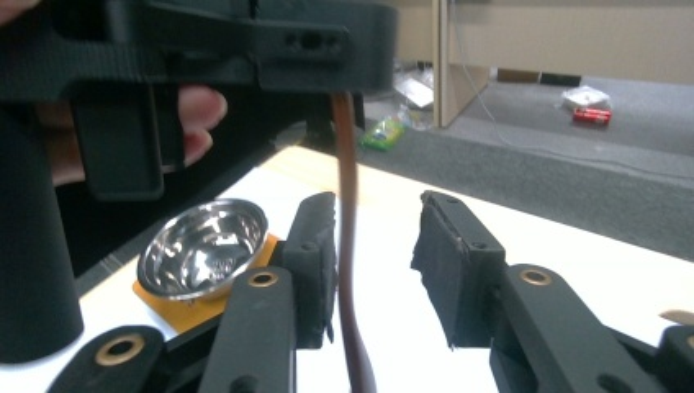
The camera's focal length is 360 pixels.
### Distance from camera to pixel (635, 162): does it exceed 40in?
yes

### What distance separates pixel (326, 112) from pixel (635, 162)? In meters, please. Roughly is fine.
1.31m

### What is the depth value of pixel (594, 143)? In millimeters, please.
1540mm

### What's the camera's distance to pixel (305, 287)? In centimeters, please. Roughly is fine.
7cm

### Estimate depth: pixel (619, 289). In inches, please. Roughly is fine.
13in

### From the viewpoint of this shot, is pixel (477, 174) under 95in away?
yes

